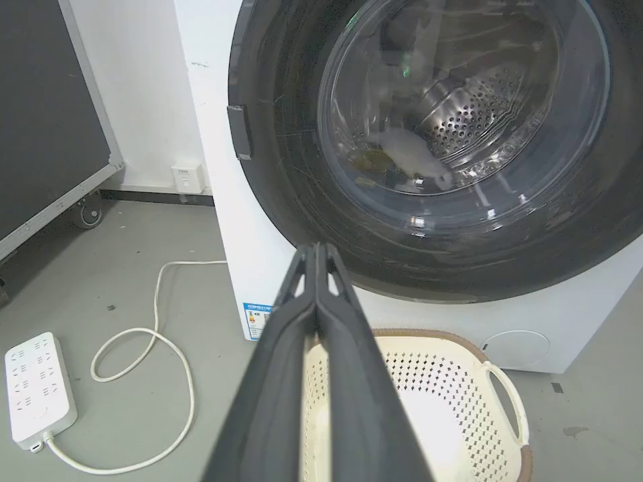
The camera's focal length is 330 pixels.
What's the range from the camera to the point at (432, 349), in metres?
roughly 0.548 metres
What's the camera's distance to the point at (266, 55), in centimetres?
roughly 33.3 centimetres
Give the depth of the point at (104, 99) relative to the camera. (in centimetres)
roughly 99.3 centimetres
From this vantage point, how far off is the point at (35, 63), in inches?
roughly 29.8 inches
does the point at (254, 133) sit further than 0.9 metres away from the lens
nope
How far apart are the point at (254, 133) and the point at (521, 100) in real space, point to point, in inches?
roughly 12.2 inches
